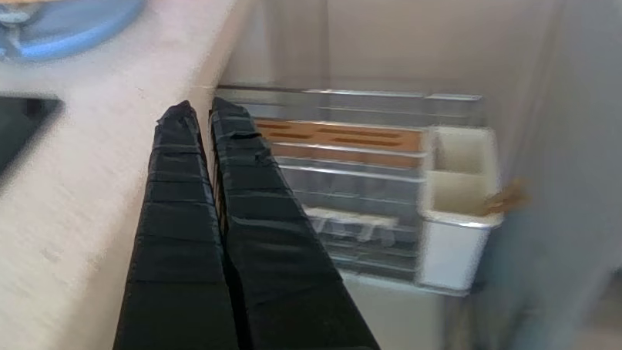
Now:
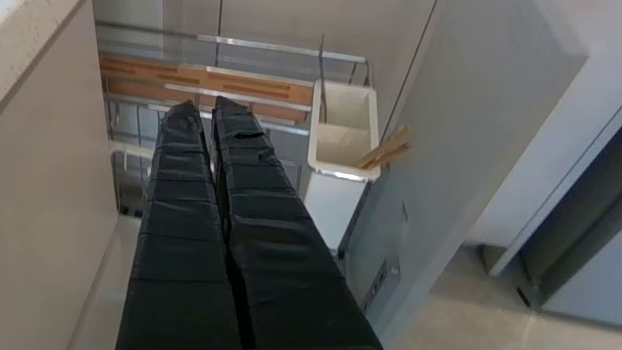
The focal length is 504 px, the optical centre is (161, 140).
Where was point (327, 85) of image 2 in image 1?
[441, 129]
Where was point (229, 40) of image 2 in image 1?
[337, 92]
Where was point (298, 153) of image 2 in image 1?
[411, 202]
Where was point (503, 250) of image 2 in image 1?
out of view
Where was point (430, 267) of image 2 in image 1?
[572, 311]
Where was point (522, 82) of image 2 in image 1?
out of view
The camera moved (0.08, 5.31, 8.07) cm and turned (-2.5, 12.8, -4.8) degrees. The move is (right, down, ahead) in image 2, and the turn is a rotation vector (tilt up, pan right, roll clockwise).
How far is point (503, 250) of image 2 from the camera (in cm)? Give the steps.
Same point in image 1: out of view, so can't triangulate
Estimated depth ≈ 100.5 cm
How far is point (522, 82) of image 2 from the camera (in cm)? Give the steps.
Same point in image 1: out of view, so can't triangulate
Estimated depth ≈ 43.0 cm
